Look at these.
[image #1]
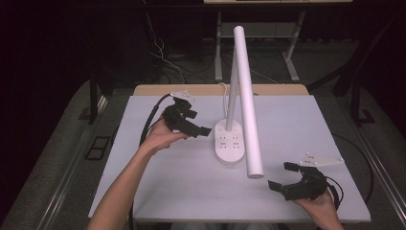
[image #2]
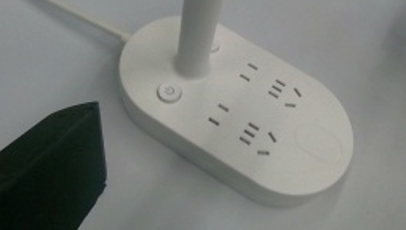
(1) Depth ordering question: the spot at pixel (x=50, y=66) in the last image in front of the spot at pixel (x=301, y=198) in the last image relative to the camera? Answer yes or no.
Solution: No
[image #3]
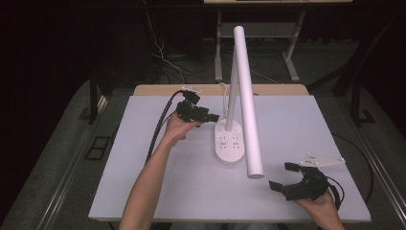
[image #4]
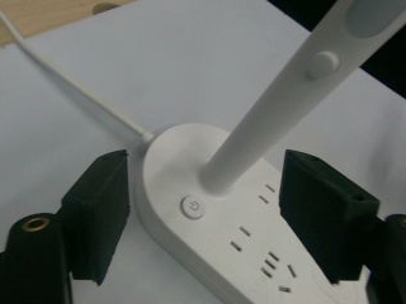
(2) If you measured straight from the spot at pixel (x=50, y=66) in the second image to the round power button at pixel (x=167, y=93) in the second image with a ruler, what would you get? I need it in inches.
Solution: Approx. 4.0 in
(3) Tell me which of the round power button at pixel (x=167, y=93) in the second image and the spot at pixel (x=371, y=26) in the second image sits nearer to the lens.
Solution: The round power button at pixel (x=167, y=93) in the second image
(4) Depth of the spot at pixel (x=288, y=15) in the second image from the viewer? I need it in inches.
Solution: Approx. 13.0 in
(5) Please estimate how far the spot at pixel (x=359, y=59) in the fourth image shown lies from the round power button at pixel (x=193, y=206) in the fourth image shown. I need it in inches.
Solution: Approx. 4.6 in
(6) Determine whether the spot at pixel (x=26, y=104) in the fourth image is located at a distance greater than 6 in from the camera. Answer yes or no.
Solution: Yes
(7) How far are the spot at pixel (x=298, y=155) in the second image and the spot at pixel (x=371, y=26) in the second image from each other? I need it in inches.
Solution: Approx. 7.8 in
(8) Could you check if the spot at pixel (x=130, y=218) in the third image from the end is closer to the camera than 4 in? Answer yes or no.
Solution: No
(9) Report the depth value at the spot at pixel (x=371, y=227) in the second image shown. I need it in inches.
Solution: Approx. 9.6 in
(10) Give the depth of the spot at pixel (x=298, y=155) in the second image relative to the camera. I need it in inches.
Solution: Approx. 8.9 in
